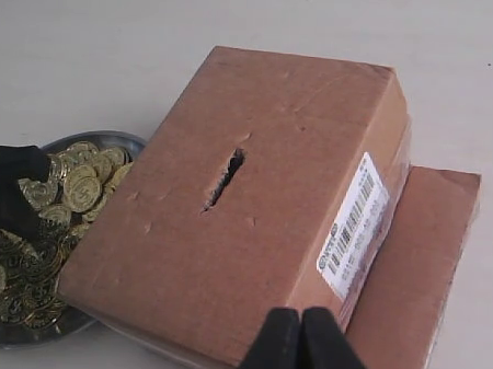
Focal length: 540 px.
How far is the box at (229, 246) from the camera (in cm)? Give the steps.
Physical size: about 19.4 cm
Opposite edges: (175, 355), (323, 59)
Size in pixels = sqrt((323 - 175)^2 + (355 - 59)^2) = 331 px
Depth = focal length * physical size / size in pixels = 540 * 19.4 / 331 = 31.6 cm
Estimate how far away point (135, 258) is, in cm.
29.1
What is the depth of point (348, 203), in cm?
29.2
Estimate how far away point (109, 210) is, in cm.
31.4
